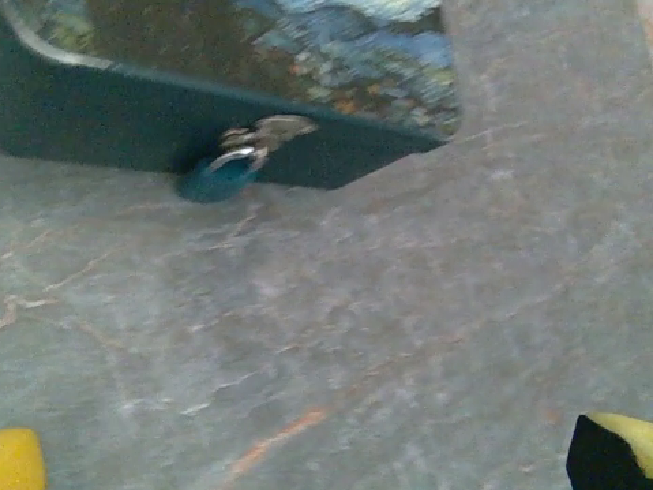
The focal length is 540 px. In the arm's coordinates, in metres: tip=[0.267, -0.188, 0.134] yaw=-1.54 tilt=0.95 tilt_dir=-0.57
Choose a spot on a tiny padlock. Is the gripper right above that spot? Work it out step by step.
Tiny padlock: pixel (225, 165)
Going straight down, the gripper lands at: (93, 424)
Gap right in the image ≈ 0.031 m
Gap up in the image ≈ 0.095 m
Image right, in the arm's axes = (cos(yaw), sin(yaw)) = (cos(-1.54), sin(-1.54)) = (0.031, -1.000)
Image up, in the arm's axes = (-sin(yaw), cos(yaw)) = (1.000, 0.031)
Move = gap right · image right + gap up · image up = 0.031 · (0.031, -1.000) + 0.095 · (1.000, 0.031) = (0.096, -0.028) m
Target = tip + move = (0.267, -0.188) + (0.096, -0.028) = (0.363, -0.216) m
Length of the move = √(0.096² + (-0.028)²) = 0.100 m
Lined up (within 0.02 m)? 0.100 ≥ 0.02, so no
